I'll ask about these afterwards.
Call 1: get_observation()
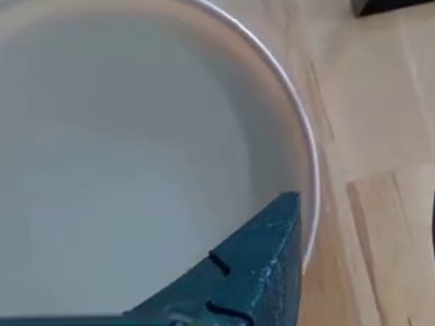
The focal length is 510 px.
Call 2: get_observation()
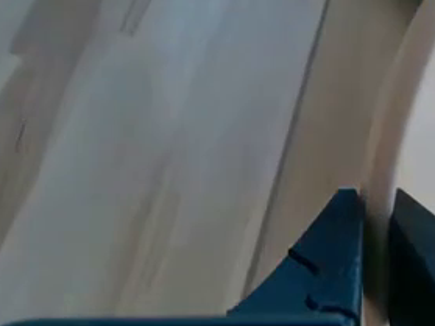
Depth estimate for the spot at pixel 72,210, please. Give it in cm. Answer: 34.0 cm
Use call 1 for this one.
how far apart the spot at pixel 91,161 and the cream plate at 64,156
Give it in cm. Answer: 1.2 cm
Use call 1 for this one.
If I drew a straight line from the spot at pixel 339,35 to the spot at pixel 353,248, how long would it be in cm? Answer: 10.4 cm
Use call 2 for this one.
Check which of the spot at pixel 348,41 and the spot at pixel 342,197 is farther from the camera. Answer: The spot at pixel 348,41
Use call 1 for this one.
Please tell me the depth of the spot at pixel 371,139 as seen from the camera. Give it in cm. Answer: 23.9 cm
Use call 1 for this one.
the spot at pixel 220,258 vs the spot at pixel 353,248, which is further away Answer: The spot at pixel 353,248
